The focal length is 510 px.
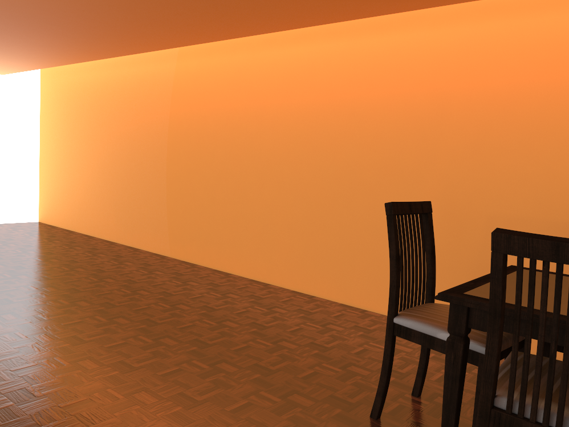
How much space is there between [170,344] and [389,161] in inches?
65.8

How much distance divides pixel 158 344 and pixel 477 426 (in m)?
1.67

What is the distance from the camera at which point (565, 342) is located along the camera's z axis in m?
1.07

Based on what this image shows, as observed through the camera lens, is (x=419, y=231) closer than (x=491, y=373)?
No

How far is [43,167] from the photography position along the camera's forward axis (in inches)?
242

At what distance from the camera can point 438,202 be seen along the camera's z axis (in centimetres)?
293

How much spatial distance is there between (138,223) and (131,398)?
3.16m

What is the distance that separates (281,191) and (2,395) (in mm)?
2251

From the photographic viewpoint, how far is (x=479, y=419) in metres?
1.20

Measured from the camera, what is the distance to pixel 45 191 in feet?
20.1

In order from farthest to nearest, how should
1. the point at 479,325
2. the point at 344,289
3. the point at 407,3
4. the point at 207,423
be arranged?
the point at 344,289
the point at 407,3
the point at 207,423
the point at 479,325

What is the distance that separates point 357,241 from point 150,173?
2314 mm

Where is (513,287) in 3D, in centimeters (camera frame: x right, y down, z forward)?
(71, 23, 156)

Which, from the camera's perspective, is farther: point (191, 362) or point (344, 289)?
point (344, 289)

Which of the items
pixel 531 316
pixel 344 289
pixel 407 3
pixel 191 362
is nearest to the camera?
pixel 531 316

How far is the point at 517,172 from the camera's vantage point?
264 centimetres

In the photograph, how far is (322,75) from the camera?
3.42 metres

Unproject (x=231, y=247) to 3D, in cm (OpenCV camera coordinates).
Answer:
(-42, 27, 406)

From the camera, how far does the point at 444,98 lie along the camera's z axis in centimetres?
288

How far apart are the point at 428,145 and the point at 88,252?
124 inches

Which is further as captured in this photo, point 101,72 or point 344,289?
point 101,72

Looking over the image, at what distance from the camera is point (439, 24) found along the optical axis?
288 cm

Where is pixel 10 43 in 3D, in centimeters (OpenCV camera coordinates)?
(-215, -134, 399)
